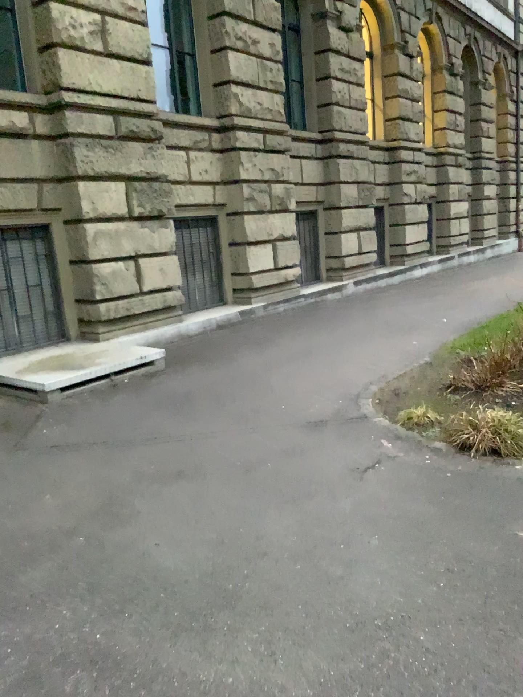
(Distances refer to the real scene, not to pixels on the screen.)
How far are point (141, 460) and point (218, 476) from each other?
2.12ft

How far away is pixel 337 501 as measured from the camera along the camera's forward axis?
3.23 metres

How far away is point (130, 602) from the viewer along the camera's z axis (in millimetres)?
2463

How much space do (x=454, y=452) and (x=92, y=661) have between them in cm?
257

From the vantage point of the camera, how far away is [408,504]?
10.3 ft

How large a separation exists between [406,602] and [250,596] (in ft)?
2.10

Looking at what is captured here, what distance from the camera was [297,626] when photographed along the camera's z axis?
7.40 feet

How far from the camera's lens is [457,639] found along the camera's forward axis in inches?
83.4

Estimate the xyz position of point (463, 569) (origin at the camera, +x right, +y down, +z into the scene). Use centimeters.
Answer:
(89, 100, 253)

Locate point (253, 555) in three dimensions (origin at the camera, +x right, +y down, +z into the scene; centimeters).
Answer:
(-3, 102, 275)

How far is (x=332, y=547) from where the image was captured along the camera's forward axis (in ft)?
9.08

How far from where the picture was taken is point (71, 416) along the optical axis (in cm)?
480

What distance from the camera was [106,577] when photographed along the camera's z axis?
104 inches

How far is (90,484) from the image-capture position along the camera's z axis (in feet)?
12.0

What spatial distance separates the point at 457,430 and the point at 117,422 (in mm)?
2595

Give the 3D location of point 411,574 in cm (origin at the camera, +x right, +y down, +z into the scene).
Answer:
(66, 102, 252)

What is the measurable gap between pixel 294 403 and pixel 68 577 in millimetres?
2563
